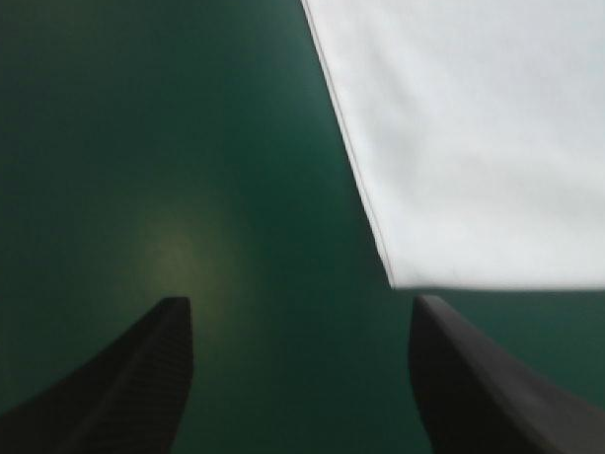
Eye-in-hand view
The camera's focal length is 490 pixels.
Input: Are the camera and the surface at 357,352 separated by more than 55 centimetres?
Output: no
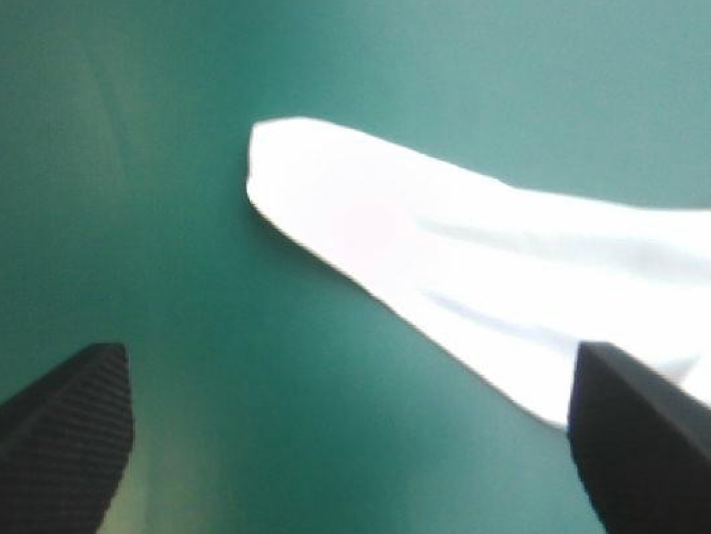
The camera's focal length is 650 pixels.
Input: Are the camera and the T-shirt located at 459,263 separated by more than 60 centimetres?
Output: no
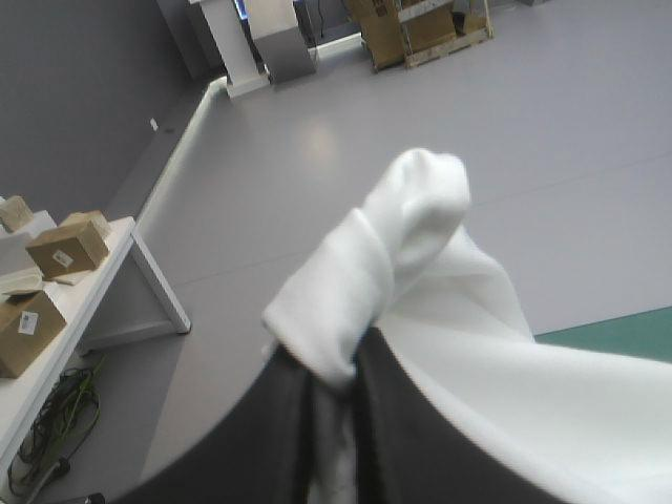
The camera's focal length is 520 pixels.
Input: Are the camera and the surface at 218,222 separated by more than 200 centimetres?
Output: yes
